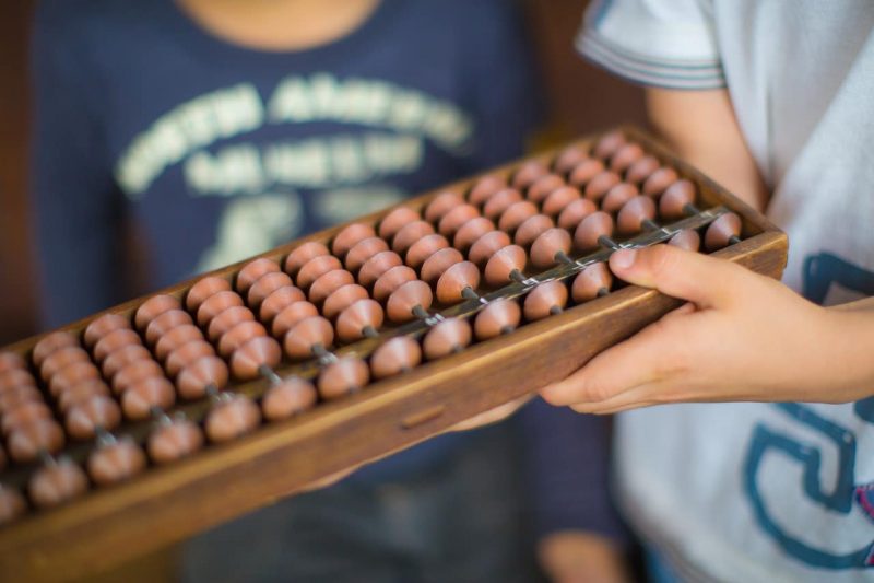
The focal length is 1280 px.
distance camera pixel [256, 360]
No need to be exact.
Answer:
454 mm from the camera.
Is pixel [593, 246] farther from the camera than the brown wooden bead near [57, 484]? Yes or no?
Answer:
yes
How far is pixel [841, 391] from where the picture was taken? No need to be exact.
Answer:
Roughly 440 mm from the viewpoint.
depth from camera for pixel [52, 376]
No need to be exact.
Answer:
451 mm from the camera.
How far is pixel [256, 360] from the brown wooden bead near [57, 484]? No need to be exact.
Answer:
I get 81 mm.
